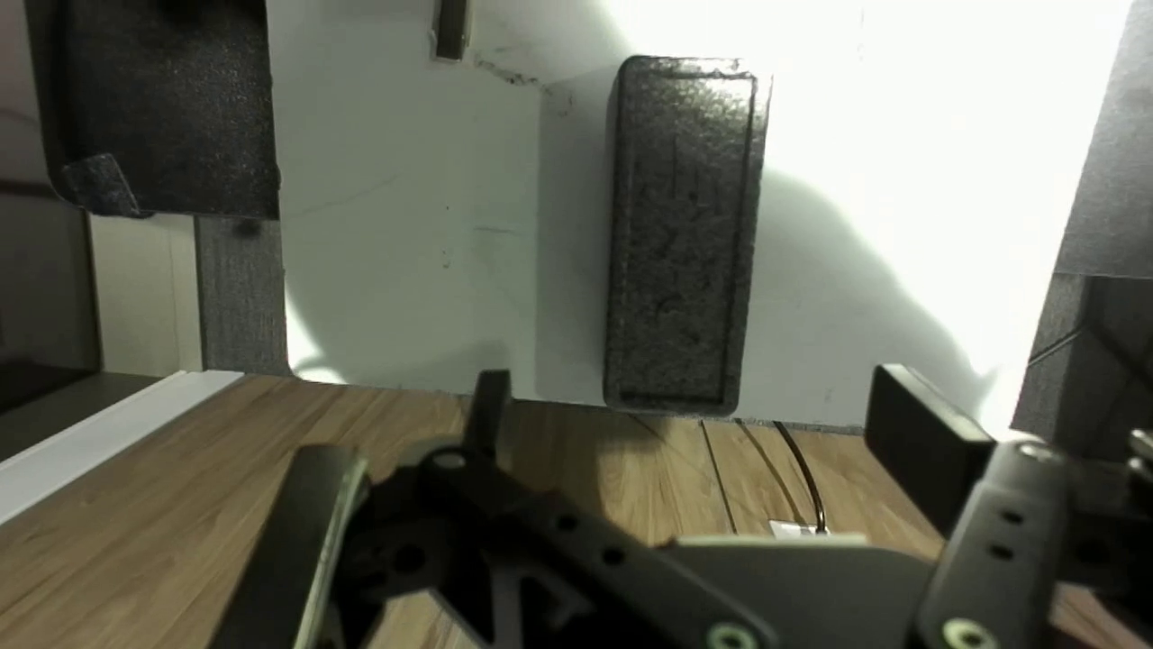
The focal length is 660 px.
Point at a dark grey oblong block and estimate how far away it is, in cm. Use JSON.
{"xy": [682, 235], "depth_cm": 23.6}
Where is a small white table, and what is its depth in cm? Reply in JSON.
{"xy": [386, 243], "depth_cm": 26.5}
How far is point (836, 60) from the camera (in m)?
0.236
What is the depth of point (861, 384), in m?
0.265
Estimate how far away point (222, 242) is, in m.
1.321
